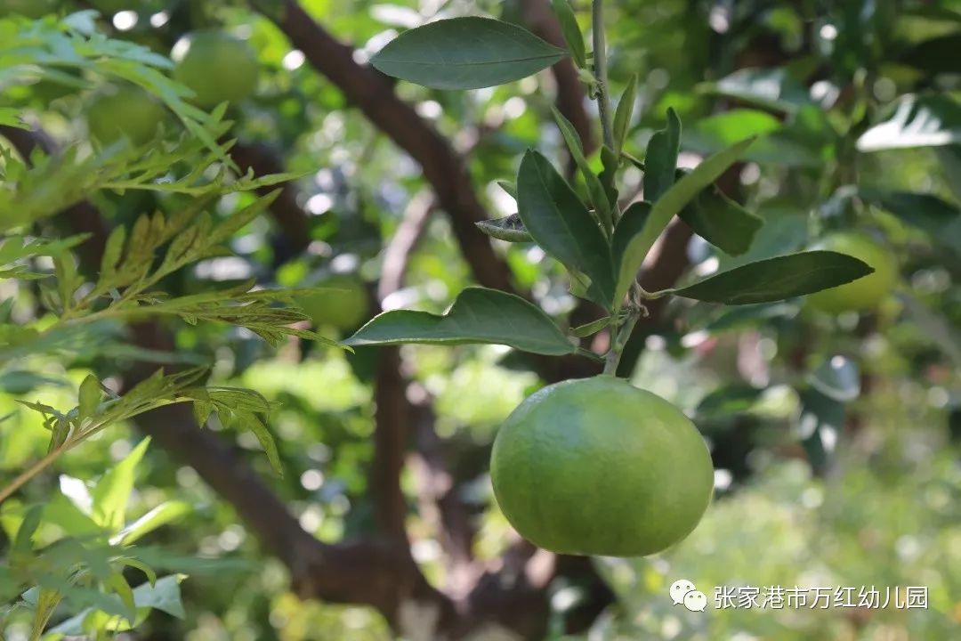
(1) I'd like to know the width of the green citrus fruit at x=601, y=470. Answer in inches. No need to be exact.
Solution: about 3 inches
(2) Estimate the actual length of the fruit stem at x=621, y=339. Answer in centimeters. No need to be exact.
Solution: about 2 centimeters
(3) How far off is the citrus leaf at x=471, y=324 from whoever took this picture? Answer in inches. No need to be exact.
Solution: about 19 inches
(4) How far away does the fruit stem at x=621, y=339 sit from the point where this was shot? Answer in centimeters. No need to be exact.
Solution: about 48 centimeters
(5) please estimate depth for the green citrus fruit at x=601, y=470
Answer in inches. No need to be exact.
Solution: about 18 inches
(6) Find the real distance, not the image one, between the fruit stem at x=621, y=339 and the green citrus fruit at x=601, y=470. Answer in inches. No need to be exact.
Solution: about 2 inches
